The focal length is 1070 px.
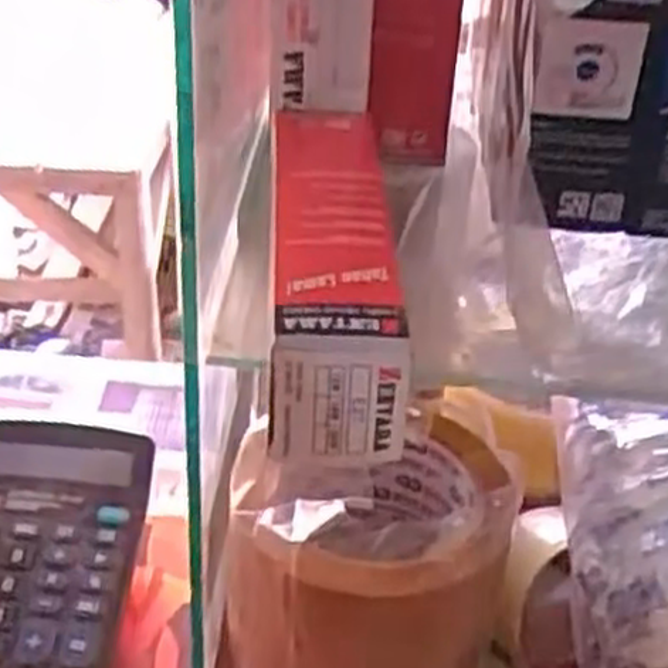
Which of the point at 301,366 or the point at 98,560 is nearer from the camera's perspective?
the point at 301,366

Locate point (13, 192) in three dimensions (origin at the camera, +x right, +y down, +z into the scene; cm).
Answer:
(-68.9, -30.5, 229.1)

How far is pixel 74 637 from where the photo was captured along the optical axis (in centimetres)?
54.0

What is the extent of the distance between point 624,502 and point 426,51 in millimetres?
212

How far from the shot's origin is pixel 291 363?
29.7 centimetres

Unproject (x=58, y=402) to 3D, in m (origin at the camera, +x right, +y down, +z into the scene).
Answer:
(-0.188, 0.046, 0.735)

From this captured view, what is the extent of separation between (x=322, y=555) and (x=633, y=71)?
0.211 metres

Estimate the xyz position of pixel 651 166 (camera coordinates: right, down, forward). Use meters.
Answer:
(0.126, -0.066, 0.420)

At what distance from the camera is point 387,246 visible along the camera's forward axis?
0.343m

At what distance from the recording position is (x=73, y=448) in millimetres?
613

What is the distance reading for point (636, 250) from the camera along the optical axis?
1.872 ft

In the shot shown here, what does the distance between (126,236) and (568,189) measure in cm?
207.4

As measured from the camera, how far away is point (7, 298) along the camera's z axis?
2544 mm

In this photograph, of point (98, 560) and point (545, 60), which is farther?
point (98, 560)

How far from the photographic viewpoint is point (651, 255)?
560mm

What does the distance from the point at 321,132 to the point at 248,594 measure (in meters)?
0.181

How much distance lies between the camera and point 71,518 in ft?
1.922

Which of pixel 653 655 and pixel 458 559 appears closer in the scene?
pixel 458 559

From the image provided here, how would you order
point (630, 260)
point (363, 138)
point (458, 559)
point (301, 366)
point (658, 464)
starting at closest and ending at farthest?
point (301, 366) < point (458, 559) < point (363, 138) < point (658, 464) < point (630, 260)

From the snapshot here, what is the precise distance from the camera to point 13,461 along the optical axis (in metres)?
0.612

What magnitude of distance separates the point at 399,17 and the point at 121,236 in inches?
79.73

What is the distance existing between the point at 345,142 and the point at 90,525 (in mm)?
284

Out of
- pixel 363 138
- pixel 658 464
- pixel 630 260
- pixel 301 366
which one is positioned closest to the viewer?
pixel 301 366
